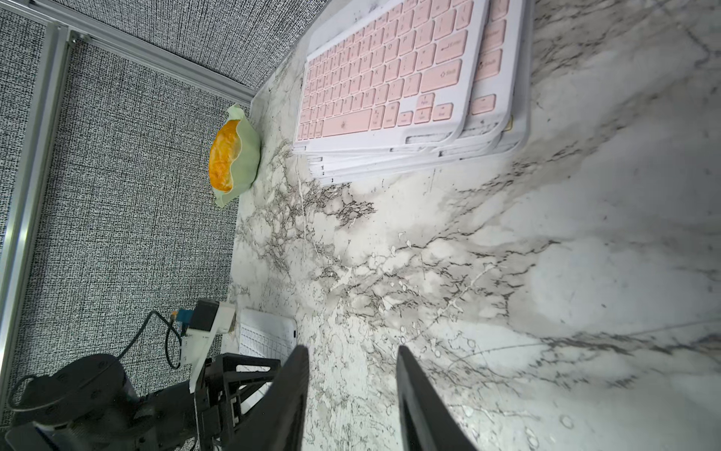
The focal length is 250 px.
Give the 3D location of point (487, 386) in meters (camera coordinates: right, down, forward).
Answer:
(0.088, 0.100, 0.161)

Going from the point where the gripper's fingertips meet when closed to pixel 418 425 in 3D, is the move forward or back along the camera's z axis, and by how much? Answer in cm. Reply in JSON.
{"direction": "back", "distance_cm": 3.0}

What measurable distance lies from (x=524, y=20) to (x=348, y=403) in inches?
13.18

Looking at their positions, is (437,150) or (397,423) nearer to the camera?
(437,150)

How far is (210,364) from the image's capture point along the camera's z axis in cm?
31.6

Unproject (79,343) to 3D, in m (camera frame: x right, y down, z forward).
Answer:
(-0.617, 0.264, 0.572)

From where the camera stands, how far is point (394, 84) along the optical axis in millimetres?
216

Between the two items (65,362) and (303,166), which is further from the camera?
(65,362)

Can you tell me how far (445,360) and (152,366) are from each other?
792mm

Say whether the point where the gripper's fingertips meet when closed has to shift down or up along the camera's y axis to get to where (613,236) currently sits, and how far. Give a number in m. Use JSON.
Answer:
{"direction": "up", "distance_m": 0.043}

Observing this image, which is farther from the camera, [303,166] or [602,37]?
[303,166]

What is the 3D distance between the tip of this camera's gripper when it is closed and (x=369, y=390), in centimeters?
18.1

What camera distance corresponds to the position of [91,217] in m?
0.585

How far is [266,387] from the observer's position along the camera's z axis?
373 millimetres

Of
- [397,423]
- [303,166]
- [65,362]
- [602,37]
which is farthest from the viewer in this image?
[65,362]

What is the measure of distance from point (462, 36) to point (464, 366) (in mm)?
209

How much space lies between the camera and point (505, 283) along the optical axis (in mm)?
161

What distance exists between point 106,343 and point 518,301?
0.850 meters

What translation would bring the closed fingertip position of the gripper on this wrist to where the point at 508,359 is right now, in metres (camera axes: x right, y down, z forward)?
(0.096, 0.030, 0.059)

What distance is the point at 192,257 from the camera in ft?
2.323

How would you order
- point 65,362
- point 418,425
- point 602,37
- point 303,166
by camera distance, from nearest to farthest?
point 418,425
point 602,37
point 303,166
point 65,362

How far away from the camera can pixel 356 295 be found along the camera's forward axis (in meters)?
0.273

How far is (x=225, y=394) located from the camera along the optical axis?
0.949 feet

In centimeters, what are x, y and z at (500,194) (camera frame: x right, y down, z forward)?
(10.0, -1.6, 16.9)

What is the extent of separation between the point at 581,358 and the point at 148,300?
835 mm

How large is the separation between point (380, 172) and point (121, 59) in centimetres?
76.7

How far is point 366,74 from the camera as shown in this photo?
249 millimetres
